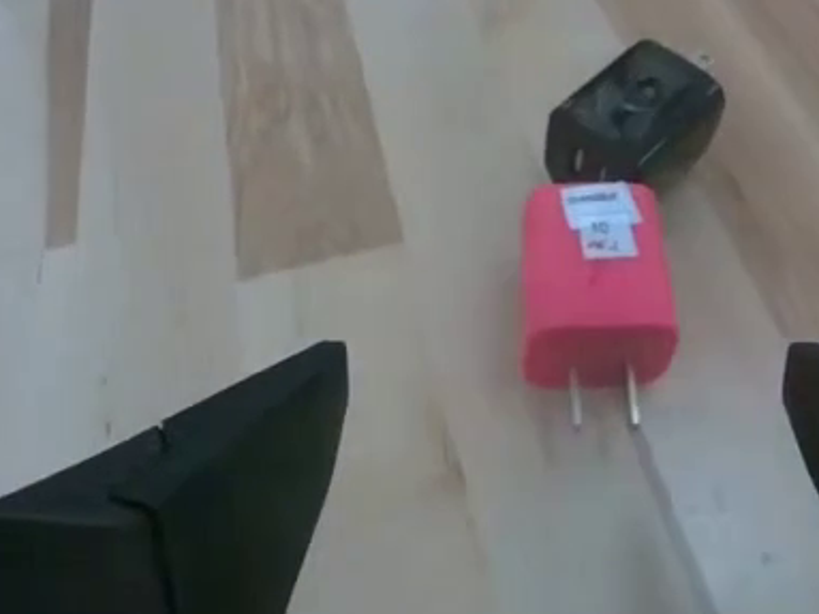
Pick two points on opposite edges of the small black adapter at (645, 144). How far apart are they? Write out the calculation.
True size ≈ 3.5 cm
Opposite edges: (592, 79), (675, 180)
Size in the image = √((675 - 592)² + (180 - 79)²) = 131 px
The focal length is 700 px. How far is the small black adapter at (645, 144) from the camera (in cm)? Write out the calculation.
Distance = focal length × true size / size in the image = 700 × 3.5 / 131 = 18.7 cm
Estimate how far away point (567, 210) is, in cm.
16.0
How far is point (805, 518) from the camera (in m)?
0.155
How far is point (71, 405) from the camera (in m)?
0.169
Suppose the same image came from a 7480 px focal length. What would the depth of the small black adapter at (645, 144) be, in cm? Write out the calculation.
Distance = focal length × true size / size in the image = 7480 × 3.5 / 131 = 199.8 cm
